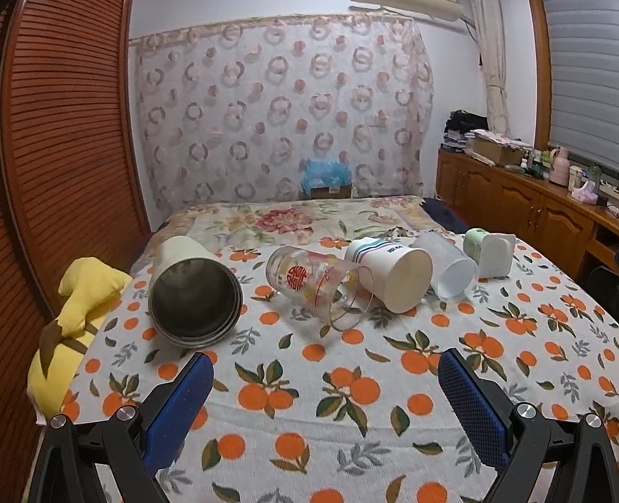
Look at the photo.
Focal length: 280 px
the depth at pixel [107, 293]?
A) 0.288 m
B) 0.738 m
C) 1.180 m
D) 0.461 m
D

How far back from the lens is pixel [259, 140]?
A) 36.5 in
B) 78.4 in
B

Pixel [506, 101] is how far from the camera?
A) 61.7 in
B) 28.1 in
A

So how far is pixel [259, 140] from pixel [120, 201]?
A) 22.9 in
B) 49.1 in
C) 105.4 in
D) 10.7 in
B

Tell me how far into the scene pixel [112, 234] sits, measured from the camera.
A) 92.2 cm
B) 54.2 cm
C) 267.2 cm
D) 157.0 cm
A

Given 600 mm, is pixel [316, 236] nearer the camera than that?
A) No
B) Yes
A

